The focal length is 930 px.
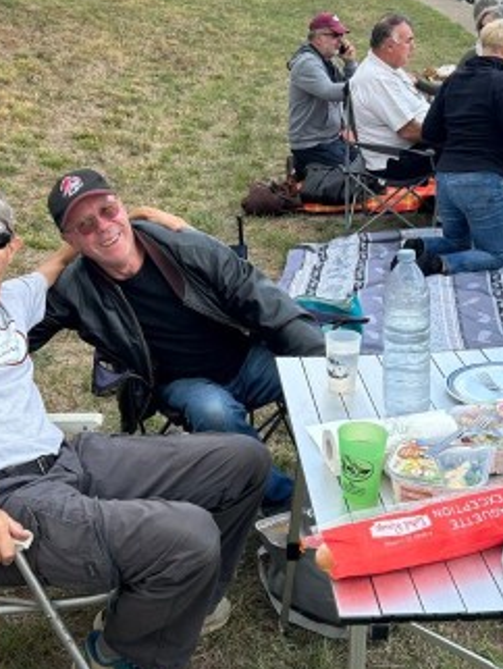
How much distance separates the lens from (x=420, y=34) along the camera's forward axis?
16209 mm

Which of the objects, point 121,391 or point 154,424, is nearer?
point 121,391

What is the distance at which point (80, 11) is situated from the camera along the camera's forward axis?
14.2m

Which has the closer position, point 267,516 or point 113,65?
point 267,516

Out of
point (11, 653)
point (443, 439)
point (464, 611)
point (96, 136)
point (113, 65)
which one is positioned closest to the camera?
point (464, 611)

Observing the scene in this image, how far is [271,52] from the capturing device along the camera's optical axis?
14.1 metres

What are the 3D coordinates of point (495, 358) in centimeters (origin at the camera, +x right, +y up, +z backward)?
(69, -7, -264)

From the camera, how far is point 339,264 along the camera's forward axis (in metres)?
5.36

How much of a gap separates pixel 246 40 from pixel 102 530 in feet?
45.7

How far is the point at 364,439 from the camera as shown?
6.56ft

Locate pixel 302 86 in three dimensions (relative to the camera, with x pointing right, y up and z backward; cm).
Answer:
(34, 167, -619)

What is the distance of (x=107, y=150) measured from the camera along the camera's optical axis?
7.98 meters

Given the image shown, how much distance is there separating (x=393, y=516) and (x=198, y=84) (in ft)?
33.0

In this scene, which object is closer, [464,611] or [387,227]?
[464,611]

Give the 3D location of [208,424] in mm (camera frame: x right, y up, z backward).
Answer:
(-133, -280, -2916)

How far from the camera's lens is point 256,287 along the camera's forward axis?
293 cm

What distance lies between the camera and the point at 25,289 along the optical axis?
105 inches

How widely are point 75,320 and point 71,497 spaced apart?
2.39ft

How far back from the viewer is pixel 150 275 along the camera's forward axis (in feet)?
9.49

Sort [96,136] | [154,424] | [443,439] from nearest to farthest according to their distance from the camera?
1. [443,439]
2. [154,424]
3. [96,136]

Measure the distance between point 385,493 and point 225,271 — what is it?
1.09 m

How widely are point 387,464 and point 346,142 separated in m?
4.41

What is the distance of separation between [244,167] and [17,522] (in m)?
5.83
